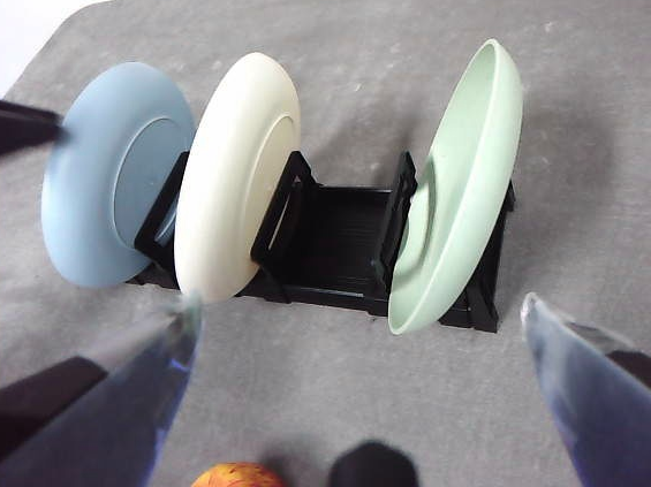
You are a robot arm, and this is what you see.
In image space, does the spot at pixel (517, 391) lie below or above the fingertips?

The spot at pixel (517, 391) appears below the fingertips in the picture.

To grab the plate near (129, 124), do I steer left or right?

Left, I think.

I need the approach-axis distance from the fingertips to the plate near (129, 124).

Approx. 29 centimetres.

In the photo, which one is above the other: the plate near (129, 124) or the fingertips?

In the photo, the plate near (129, 124) is above the fingertips.

